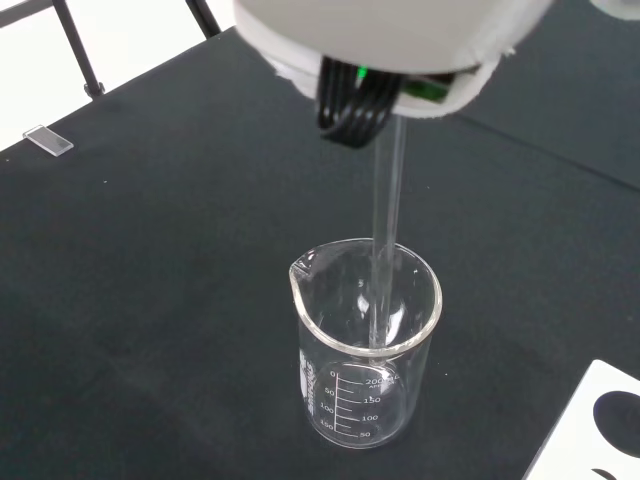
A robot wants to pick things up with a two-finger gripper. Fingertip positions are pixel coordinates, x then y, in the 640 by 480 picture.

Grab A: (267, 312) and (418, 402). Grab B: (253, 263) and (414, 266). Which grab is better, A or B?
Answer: A

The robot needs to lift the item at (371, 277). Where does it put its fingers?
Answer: [[271, 315], [450, 332]]

